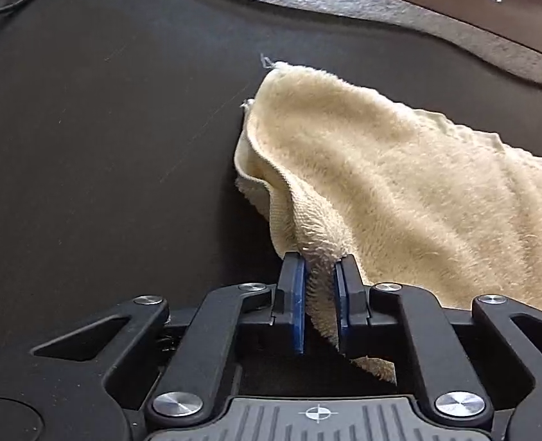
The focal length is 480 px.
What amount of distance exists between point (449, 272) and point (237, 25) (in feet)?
0.636

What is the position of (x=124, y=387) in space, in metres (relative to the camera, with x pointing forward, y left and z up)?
(0.078, 0.026, -0.030)

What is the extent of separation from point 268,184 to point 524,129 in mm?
249

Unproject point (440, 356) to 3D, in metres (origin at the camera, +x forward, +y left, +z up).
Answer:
(0.077, -0.028, -0.024)

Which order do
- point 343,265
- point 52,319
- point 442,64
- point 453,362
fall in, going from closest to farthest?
point 453,362, point 343,265, point 52,319, point 442,64

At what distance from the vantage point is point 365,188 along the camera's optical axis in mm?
243

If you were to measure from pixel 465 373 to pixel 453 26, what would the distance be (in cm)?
36.2

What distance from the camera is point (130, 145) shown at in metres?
0.227

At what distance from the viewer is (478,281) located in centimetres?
24.5

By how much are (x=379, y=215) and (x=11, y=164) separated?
18.3 centimetres

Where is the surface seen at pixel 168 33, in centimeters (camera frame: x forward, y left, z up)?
(26.4, 6.2, 10.8)

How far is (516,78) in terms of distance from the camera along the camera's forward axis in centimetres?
35.9

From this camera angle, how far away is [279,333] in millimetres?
103

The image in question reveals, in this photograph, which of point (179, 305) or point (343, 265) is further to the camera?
point (179, 305)

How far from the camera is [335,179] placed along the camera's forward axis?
24.3 centimetres

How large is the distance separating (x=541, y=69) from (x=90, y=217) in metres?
0.398

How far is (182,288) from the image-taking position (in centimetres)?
20.7

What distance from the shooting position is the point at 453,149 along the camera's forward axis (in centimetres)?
28.8

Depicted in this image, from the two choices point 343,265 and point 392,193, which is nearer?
point 343,265

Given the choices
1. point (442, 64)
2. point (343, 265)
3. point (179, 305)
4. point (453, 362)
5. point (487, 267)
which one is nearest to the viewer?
point (453, 362)

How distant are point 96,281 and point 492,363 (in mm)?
162

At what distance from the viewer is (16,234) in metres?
0.191

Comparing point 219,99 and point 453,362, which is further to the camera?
point 219,99
